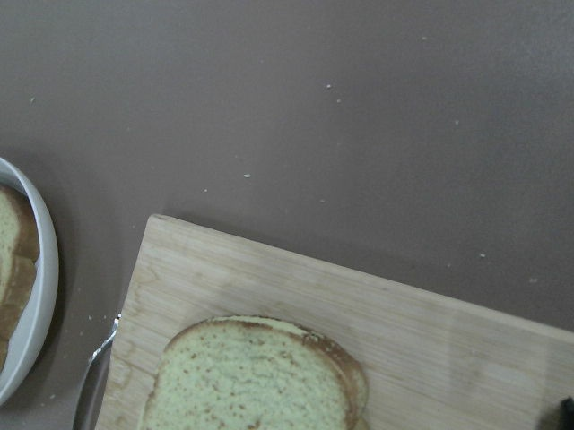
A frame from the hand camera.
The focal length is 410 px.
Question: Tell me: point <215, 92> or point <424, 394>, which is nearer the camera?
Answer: point <424, 394>

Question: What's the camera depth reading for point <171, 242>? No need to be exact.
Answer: approx. 238 mm

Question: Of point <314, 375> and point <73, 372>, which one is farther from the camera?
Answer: point <73, 372>

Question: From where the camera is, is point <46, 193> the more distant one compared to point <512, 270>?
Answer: yes

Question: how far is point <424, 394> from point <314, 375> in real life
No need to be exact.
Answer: approx. 49 mm

